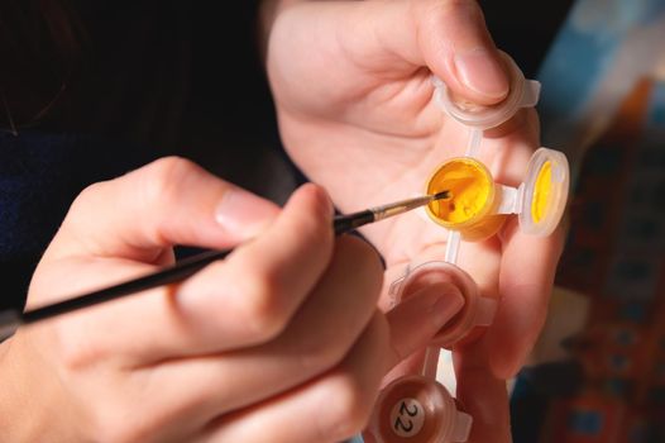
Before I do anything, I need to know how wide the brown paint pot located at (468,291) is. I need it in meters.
0.025 meters
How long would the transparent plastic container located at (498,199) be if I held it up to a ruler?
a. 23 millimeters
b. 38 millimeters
b. 38 millimeters
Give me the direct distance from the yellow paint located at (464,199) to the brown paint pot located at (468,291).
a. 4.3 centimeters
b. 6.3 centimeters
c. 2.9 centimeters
c. 2.9 centimeters
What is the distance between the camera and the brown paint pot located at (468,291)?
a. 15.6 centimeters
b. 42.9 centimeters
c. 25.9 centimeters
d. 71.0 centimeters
c. 25.9 centimeters
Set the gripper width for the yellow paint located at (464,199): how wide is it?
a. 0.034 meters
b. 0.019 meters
b. 0.019 meters
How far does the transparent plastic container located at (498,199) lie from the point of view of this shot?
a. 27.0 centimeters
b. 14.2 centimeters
a. 27.0 centimeters
